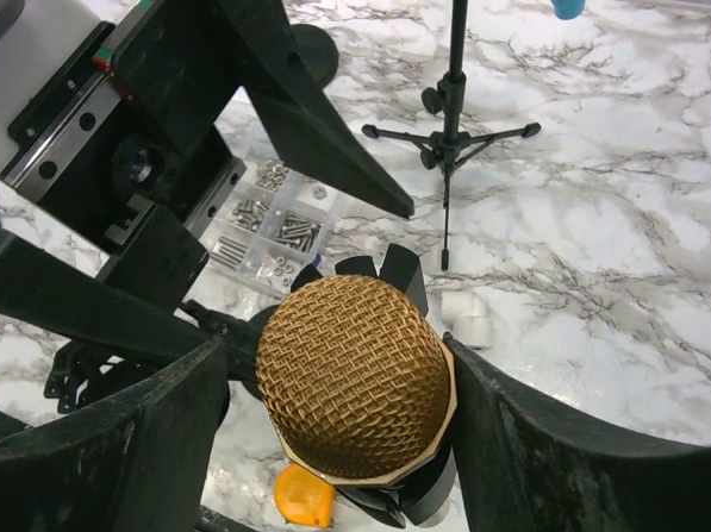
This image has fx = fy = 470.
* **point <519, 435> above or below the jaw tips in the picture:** below
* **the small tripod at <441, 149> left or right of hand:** right
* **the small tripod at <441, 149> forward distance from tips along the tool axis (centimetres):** 33
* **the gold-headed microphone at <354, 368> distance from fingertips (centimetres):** 3
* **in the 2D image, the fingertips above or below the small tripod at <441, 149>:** below
